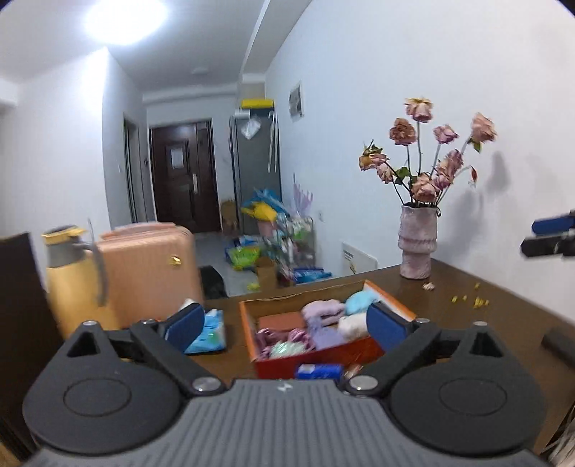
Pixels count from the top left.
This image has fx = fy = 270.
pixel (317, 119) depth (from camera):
6 feet
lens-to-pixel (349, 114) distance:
5 feet
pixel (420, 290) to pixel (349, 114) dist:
4 feet
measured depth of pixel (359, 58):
4 feet
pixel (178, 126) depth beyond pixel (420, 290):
12 feet
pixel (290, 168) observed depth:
9 feet
